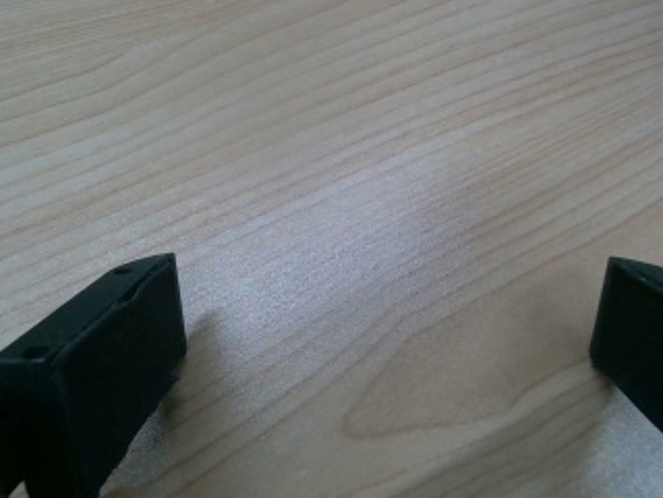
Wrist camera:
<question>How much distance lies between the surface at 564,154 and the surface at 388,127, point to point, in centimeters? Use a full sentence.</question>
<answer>Measured in 3D, the distance from the surface at 564,154 to the surface at 388,127 is 4.9 cm.</answer>
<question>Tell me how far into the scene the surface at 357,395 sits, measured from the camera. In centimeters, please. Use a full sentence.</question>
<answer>The distance between the camera and the surface at 357,395 comes out to 9.6 cm.</answer>
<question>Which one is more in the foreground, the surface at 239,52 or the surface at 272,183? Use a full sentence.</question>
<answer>Checking the surface at 239,52 against the surface at 272,183, the one with less depth is the surface at 272,183.</answer>
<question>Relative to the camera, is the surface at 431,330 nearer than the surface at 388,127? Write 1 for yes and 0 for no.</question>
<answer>1</answer>
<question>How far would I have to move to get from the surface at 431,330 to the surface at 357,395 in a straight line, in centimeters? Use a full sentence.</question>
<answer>The distance of the surface at 431,330 from the surface at 357,395 is about 2.2 cm.</answer>
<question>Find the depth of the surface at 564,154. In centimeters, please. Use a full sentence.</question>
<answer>The picture puts the surface at 564,154 at a depth of 12.3 cm.</answer>
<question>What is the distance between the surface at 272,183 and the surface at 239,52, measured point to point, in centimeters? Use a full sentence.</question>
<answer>The estimated distance from the surface at 239,52 to the surface at 272,183 is 5.1 cm.</answer>
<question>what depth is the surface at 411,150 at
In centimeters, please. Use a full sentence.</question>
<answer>The surface at 411,150 appears at a camera distance of 12.4 cm.</answer>
